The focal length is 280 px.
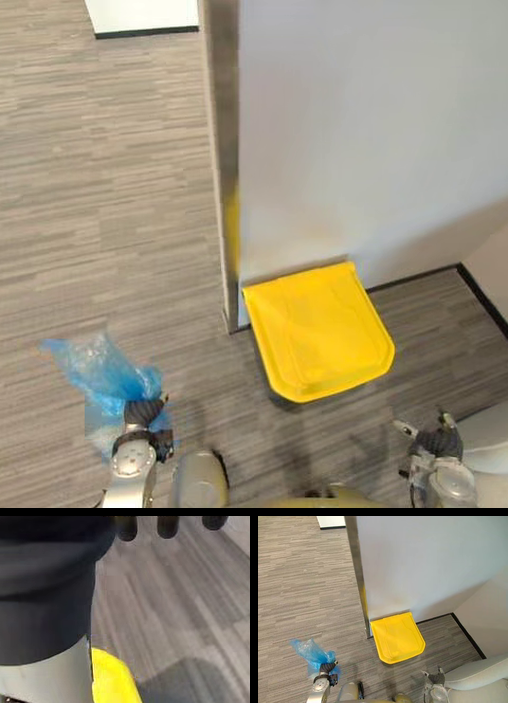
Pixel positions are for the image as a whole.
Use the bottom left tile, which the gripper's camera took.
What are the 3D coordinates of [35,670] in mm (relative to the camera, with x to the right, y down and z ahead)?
(-18, 12, 59)

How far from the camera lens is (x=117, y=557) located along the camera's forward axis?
988 mm

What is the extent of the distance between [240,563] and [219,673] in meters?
0.281

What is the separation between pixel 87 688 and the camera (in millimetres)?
72

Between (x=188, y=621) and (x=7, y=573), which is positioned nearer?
(x=7, y=573)

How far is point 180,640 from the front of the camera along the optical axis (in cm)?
70.8

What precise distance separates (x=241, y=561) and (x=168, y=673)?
336 millimetres

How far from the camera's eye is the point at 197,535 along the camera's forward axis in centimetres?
80.6

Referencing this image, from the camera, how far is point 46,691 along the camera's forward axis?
0.062 metres

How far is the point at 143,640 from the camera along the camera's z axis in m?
0.776

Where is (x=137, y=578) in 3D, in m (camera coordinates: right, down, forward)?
(0.040, -0.100, 0.883)

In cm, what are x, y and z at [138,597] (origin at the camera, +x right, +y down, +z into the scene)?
(4.1, -3.7, 84.8)

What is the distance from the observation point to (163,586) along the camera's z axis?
2.655 feet

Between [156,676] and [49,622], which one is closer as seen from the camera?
[49,622]

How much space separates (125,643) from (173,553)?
1.008 feet

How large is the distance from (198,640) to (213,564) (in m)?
0.213

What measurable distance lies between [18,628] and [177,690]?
25.53 inches

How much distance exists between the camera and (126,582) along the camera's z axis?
0.906 m

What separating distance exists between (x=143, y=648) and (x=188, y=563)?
0.274 metres

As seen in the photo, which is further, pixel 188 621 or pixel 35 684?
pixel 188 621

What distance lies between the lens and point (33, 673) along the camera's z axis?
59 mm
